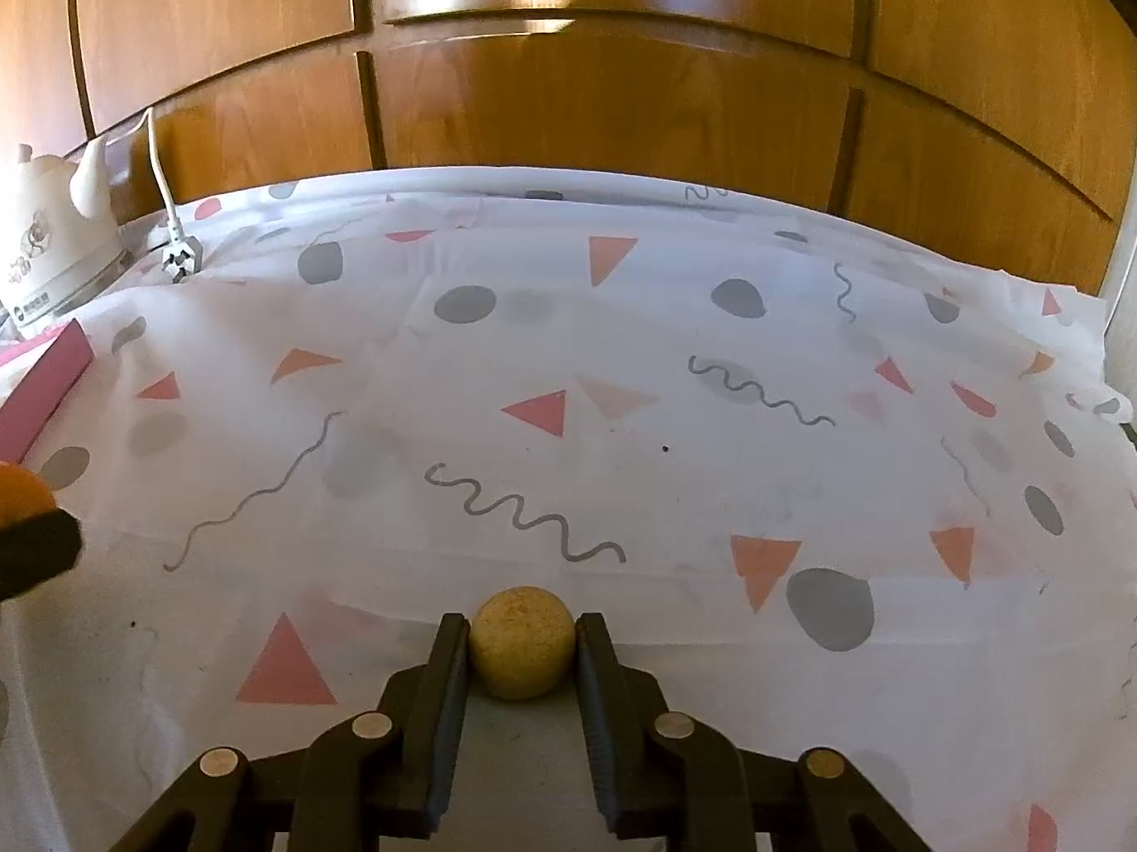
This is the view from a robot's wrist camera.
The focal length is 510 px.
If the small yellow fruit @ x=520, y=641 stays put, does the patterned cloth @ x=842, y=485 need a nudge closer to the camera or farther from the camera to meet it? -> Closer
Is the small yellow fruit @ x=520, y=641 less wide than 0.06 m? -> Yes
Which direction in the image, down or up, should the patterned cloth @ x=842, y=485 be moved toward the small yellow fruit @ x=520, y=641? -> Down
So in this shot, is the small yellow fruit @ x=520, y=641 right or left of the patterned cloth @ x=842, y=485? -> Left
